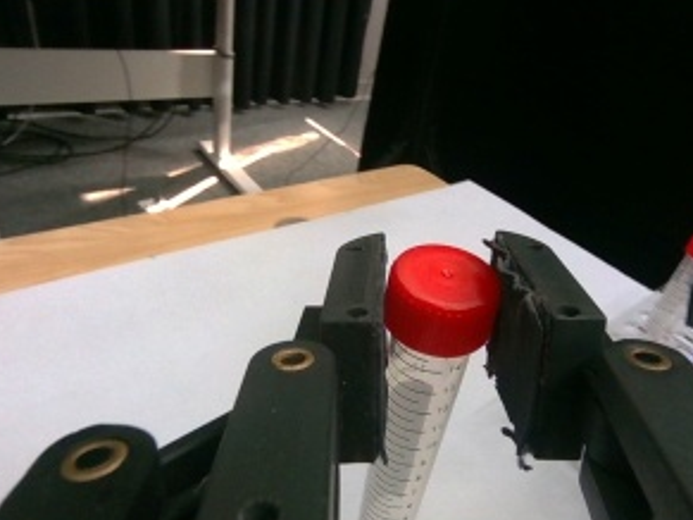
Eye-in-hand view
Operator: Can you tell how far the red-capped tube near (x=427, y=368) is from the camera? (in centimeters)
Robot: roughly 9.1 cm
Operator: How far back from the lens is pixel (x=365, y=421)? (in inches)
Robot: roughly 3.0 in
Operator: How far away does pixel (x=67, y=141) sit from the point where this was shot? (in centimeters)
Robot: roughly 185.9 cm
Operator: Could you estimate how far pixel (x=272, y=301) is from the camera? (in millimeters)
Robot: roughly 403 mm
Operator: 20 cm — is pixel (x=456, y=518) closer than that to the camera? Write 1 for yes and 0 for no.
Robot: 0
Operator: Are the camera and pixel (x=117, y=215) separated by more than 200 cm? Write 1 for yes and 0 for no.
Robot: 0
